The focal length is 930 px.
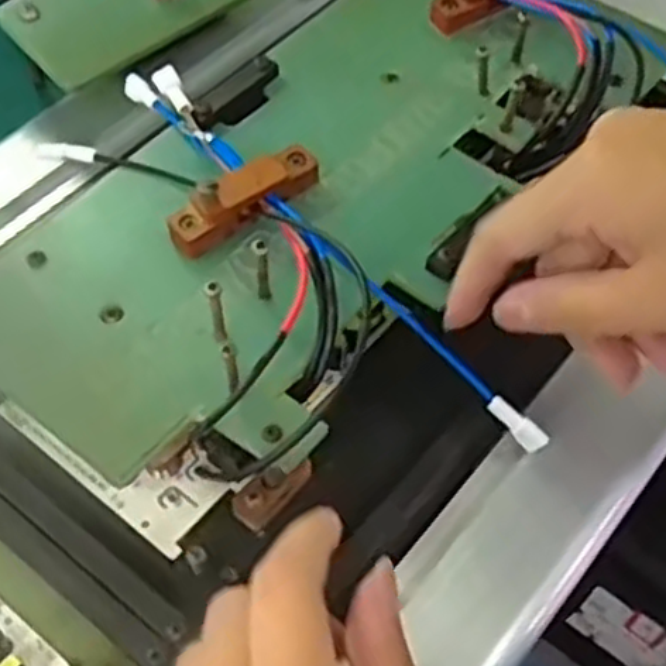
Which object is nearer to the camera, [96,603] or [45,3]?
[96,603]

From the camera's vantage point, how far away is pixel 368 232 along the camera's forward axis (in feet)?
1.116

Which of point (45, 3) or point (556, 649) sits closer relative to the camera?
point (45, 3)

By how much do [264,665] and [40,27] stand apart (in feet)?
0.981

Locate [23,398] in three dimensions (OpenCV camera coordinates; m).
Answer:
(-0.101, 0.021, 0.299)

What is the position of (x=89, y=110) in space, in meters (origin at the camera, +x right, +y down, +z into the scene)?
(-0.104, -0.094, 0.398)

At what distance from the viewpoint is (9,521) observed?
0.305m

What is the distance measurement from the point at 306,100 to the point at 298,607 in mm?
223

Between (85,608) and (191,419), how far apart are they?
6.9 centimetres

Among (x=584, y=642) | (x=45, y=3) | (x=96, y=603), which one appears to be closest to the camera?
(x=96, y=603)

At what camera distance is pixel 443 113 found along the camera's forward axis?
1.236ft

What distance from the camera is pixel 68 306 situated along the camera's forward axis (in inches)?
12.46

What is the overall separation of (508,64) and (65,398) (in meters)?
0.228

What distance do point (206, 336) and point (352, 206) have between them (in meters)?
0.078

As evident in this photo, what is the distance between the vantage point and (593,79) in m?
0.375

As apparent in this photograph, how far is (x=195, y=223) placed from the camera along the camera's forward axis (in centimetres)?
32.4

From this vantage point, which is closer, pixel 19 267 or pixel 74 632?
pixel 74 632

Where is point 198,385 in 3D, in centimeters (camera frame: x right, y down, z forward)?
(-4.4, 1.7, 30.2)

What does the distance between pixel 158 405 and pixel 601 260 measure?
14.7 cm

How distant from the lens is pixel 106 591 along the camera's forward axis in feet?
0.958

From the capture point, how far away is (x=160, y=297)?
1.045ft

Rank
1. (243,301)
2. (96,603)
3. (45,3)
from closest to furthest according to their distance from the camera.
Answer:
(96,603) < (243,301) < (45,3)

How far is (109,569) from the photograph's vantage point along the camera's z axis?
0.297 meters
